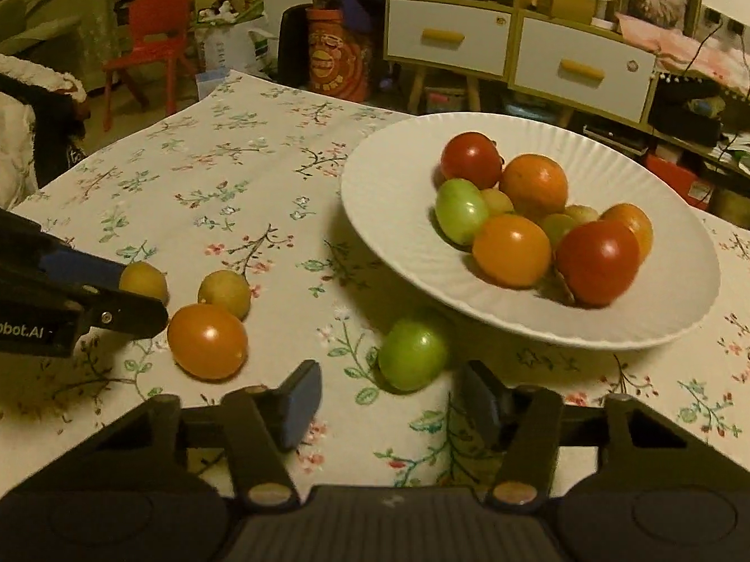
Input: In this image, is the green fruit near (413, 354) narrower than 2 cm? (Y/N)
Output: N
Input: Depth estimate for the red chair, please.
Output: Around 127.7 cm
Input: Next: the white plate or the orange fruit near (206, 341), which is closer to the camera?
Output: The orange fruit
